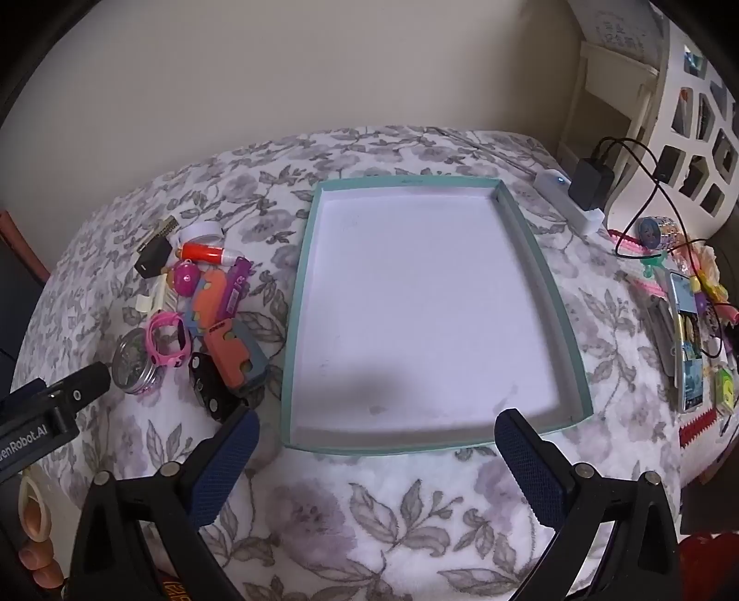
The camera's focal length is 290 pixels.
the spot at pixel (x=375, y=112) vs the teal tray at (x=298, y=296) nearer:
The teal tray at (x=298, y=296)
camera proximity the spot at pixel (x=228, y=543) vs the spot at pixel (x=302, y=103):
The spot at pixel (x=228, y=543)
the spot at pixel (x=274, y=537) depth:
16.2 cm
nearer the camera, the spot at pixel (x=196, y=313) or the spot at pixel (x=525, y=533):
The spot at pixel (x=525, y=533)
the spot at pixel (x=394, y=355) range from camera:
23.0 cm
